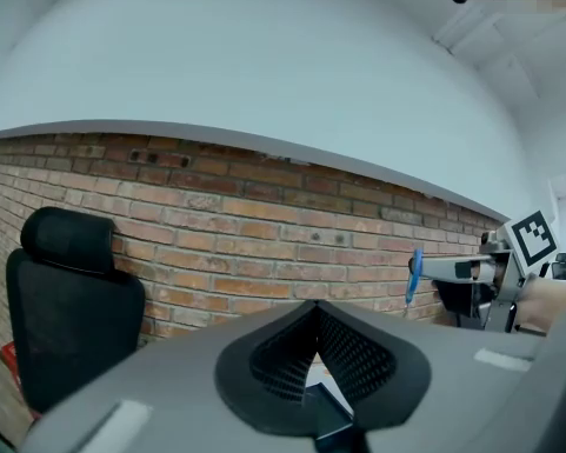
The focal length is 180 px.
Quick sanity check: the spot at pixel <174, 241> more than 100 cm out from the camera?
no
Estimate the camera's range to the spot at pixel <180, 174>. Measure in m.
0.513 m
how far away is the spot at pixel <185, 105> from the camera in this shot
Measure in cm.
38.7 cm
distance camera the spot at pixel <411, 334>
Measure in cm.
5.6 cm
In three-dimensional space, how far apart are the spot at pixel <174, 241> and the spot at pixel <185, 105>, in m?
0.376 m
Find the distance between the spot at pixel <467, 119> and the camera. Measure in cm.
56.0 cm
